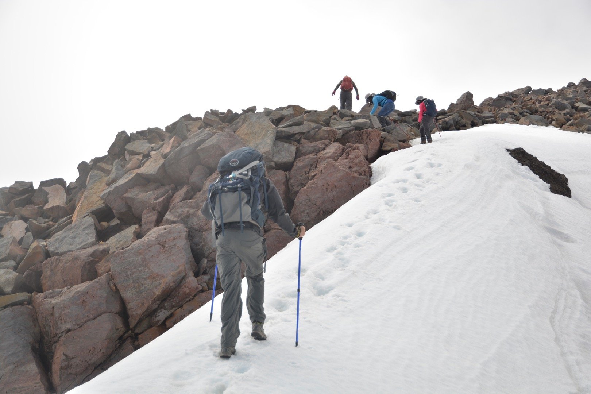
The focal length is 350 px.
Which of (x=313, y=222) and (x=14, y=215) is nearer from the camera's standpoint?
(x=313, y=222)

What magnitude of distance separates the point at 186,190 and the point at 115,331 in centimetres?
535

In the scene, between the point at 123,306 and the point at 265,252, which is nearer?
the point at 265,252

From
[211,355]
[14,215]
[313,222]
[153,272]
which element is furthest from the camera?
[14,215]

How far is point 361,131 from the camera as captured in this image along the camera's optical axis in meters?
15.3

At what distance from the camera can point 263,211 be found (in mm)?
11547

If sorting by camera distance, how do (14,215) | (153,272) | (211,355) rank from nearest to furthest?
(211,355) → (153,272) → (14,215)

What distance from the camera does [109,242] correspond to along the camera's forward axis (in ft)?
39.5

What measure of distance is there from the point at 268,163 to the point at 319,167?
1.99m

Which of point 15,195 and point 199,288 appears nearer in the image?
point 199,288

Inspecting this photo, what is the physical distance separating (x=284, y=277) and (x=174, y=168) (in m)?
8.76

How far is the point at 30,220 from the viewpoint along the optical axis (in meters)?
15.2

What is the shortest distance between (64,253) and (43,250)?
125cm

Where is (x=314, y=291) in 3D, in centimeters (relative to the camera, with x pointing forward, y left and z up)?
(640, -35, -175)

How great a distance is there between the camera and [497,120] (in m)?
24.7

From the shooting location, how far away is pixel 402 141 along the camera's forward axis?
672 inches

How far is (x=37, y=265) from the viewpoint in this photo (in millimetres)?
11969

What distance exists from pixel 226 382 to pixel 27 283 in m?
10.9

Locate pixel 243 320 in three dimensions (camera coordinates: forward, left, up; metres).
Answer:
(5.57, 0.84, -1.99)

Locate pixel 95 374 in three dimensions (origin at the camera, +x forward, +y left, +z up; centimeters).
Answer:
(884, 511, -455)

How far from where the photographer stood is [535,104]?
34.1 metres

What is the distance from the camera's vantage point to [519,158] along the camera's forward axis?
1257cm

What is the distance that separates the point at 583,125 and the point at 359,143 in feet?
59.6
